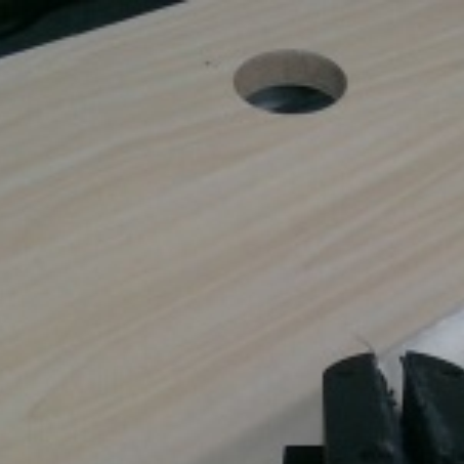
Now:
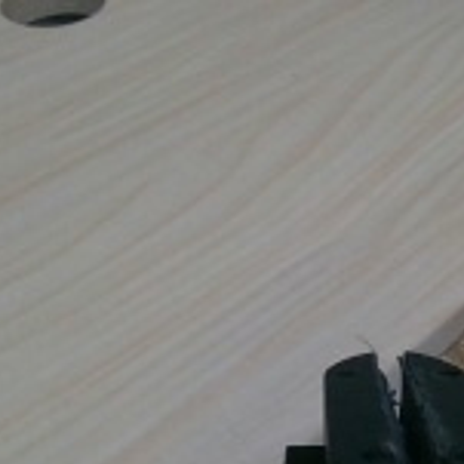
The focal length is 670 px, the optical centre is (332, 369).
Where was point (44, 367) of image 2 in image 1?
out of view
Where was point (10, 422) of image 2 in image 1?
out of view
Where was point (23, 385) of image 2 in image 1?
out of view
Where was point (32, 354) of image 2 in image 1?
out of view
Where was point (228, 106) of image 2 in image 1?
out of view
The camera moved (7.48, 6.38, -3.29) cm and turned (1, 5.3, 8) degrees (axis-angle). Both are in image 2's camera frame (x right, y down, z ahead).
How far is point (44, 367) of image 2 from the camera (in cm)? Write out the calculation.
In image 1: out of view, so can't triangulate
Estimated depth ≈ 20.0 cm
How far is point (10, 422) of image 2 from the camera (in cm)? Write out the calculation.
In image 1: out of view, so can't triangulate
Estimated depth ≈ 18.9 cm
